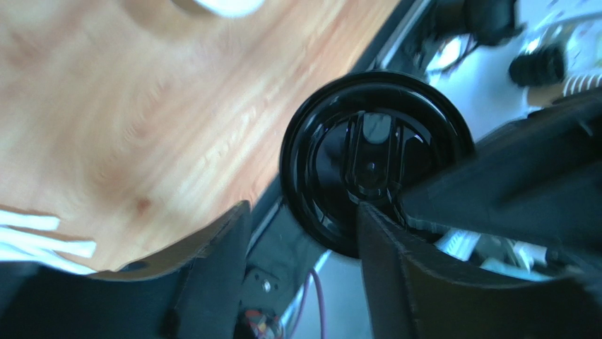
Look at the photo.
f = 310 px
From where this photo was taken, how far away is point x=526, y=171?
A: 12.4 centimeters
B: 25.0 centimeters
C: 6.1 centimeters
D: 3.0 centimeters
A
Give me the depth of point x=107, y=143.
A: 63.6 centimeters
B: 30.1 centimeters
C: 14.2 centimeters
B
how far behind point x=25, y=190, depth-wise, is point x=541, y=89?
A: 25.6 centimeters
B: 47.5 centimeters
C: 88.0 centimeters
B
How far from the camera would you say point x=309, y=69 is?
A: 72.6 centimeters
B: 41.9 centimeters
B
Along the viewing direction, how far away is point x=421, y=166?
A: 7.9 centimeters
B: 27.9 centimeters
C: 4.2 centimeters
D: 14.9 centimeters
D
